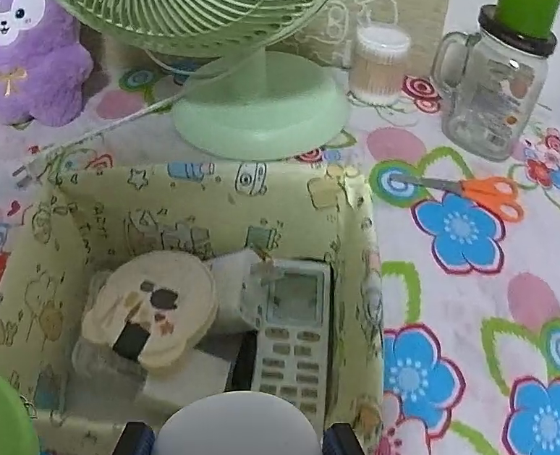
Between the point at 526,249 and the point at 558,31, the more distant from the lens is the point at 558,31.
Looking through the camera, the point at 42,299 is about 0.232 m away.
From where the picture was taken, the point at 325,448 is about 0.103 m away.
In the depth comparison of the point at 147,85 and the point at 35,50, the closer one is the point at 35,50.
The distance between the lens and the point at 29,18 is 0.363 m.
